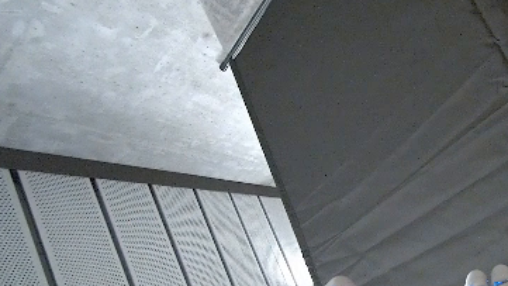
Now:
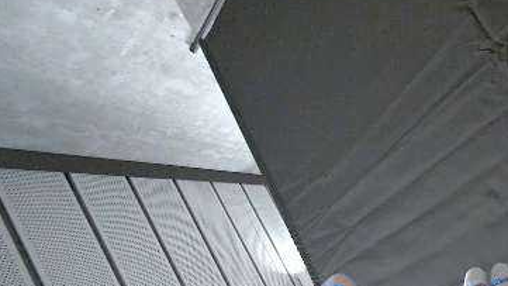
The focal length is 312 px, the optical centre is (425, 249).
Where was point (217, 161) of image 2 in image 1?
[237, 173]
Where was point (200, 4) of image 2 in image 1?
[233, 27]
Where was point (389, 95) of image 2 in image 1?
[410, 124]
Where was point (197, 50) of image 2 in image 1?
[227, 68]
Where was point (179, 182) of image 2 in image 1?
[199, 192]
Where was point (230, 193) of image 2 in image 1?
[246, 205]
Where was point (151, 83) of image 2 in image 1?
[180, 97]
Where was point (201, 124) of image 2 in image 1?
[225, 138]
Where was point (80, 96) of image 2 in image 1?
[113, 107]
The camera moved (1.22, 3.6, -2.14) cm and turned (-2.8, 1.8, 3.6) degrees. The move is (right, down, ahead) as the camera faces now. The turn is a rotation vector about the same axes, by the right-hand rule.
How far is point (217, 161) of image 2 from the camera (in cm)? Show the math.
Match in image 1: (237, 173)
Lens distortion: small, but non-square pixels can throw off triangulation
Depth by eye ≈ 172.6 cm
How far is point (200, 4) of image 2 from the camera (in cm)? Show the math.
Match in image 1: (233, 27)
Lens distortion: small, but non-square pixels can throw off triangulation
Depth by eye ≈ 103.0 cm
